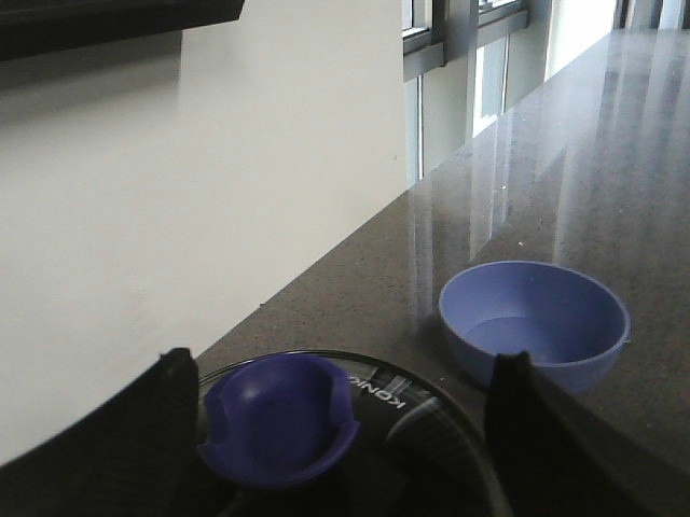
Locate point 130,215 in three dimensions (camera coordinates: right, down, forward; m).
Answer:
(-0.169, -0.016, 0.419)

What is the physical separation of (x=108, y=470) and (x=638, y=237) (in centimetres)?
70.4

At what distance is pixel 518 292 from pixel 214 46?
14.12 inches

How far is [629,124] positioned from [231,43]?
2.759ft

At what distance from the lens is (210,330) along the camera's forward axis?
1.723 ft

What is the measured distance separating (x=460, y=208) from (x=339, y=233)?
0.19 m

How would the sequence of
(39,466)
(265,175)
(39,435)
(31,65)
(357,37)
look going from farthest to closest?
(357,37) → (265,175) → (39,435) → (31,65) → (39,466)

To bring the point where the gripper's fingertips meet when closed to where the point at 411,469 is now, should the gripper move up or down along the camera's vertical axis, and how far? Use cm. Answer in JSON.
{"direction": "down", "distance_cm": 6.0}

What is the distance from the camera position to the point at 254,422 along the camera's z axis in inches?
7.97

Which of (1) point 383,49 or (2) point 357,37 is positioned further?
(1) point 383,49

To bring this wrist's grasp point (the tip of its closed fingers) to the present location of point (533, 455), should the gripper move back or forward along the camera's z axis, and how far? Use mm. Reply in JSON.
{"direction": "back", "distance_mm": 26}

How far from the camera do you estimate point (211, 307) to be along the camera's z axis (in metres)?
0.52

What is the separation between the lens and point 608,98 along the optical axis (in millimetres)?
1179

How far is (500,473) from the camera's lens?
0.344ft

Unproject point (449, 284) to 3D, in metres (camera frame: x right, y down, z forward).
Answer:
(0.093, 0.043, 0.476)

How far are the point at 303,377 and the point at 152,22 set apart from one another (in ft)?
0.81

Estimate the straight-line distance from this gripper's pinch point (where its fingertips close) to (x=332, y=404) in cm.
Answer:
8.9

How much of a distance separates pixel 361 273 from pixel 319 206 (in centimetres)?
9.5

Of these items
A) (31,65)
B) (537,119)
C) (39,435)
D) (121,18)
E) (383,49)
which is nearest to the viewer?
(121,18)

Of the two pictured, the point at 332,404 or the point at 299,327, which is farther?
the point at 299,327

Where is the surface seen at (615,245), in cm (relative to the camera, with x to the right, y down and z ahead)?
(32.5, 1.0, 64.6)

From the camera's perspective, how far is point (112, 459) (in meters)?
0.07

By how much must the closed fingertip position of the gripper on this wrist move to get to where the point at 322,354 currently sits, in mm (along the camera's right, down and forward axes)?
(-12, 31, 170)

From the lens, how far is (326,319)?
21.84 inches

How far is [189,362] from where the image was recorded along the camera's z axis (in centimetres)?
10.3

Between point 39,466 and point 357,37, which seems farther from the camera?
point 357,37

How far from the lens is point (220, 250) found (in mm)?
512
